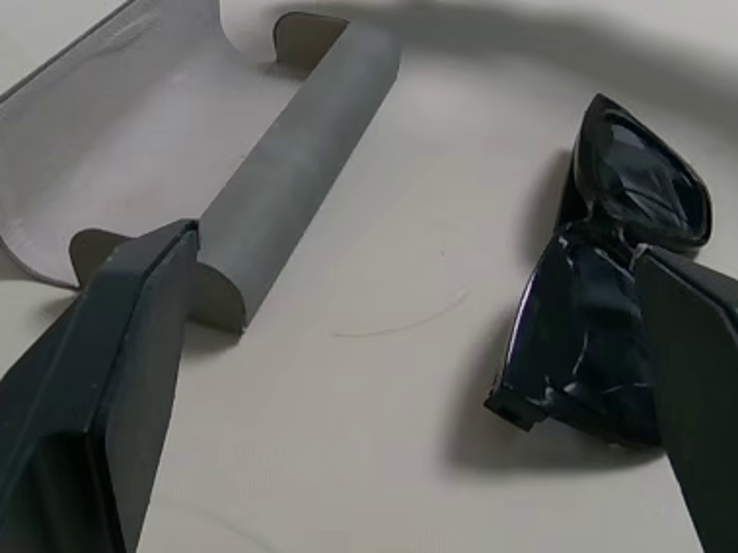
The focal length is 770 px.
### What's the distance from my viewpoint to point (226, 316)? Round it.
The depth is 0.22 meters.

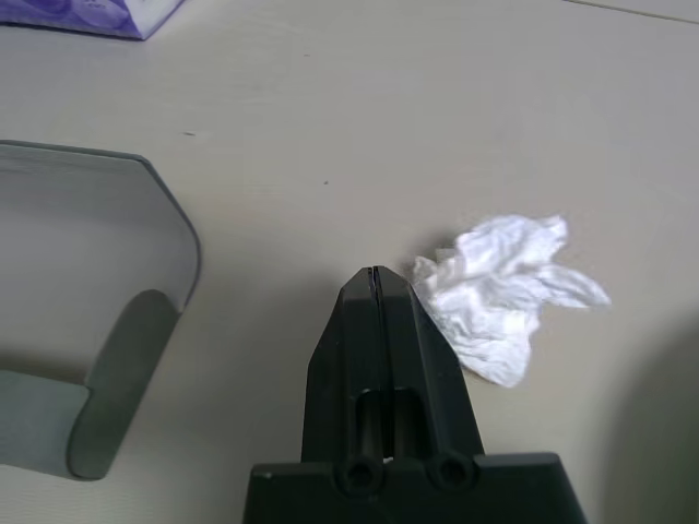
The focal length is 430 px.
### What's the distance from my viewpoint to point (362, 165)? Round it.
The depth is 0.17 meters.

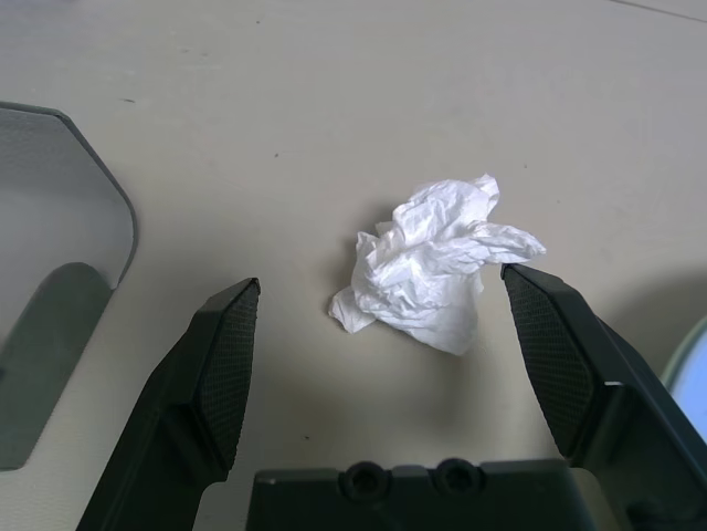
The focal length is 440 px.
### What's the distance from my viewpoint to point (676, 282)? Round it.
The depth is 0.14 meters.

